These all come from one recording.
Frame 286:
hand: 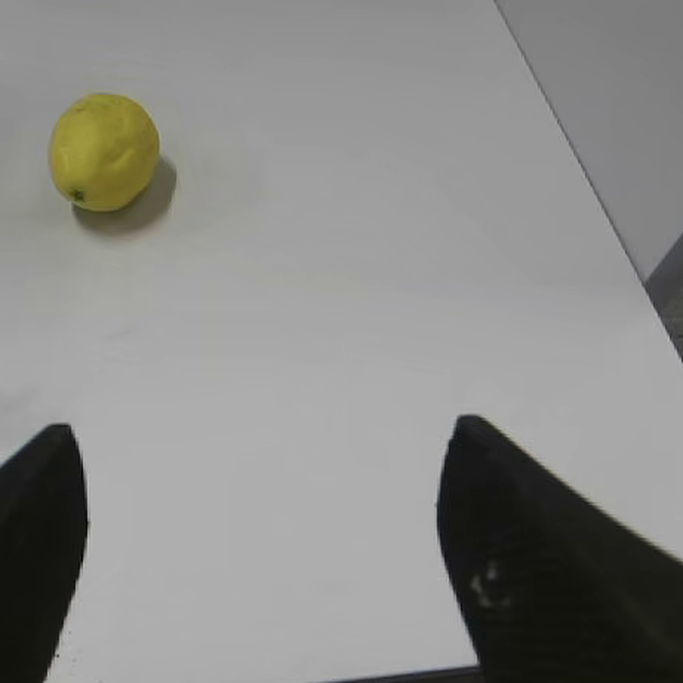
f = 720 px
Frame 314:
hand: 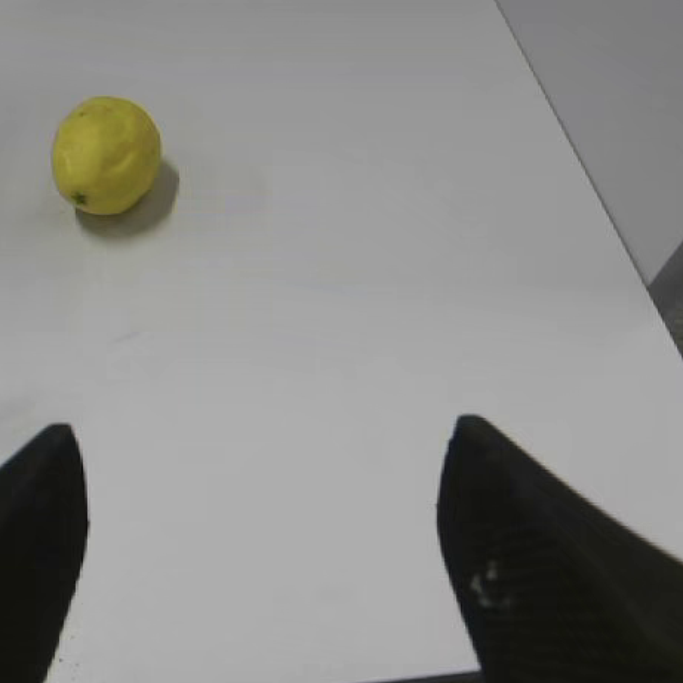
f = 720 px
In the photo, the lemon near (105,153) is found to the left of the gripper.
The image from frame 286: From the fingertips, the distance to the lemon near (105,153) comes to 12 inches.
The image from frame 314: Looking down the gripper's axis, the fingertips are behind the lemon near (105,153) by 12 inches.
